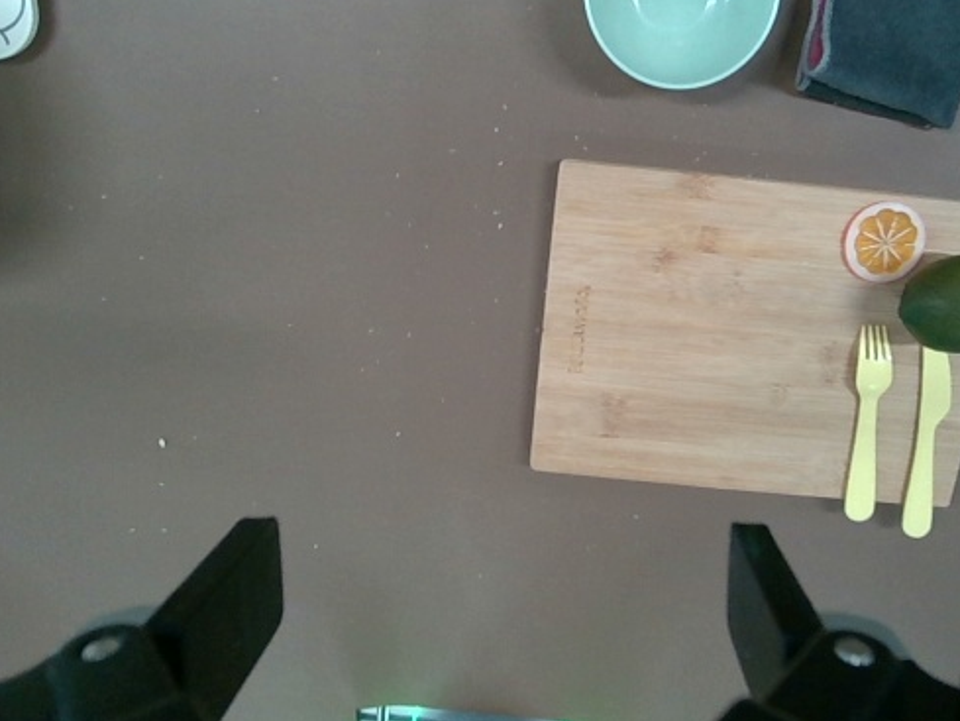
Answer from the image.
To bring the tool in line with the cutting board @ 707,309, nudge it right.
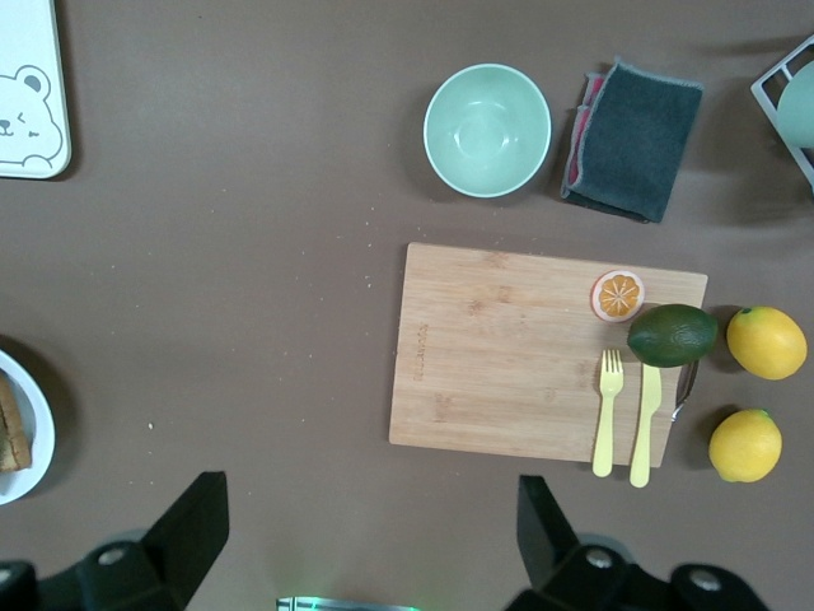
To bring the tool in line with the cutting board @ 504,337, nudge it right.
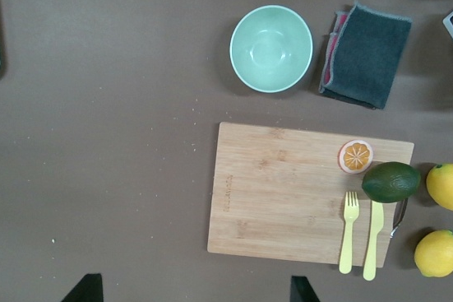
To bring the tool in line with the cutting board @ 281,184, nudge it right.
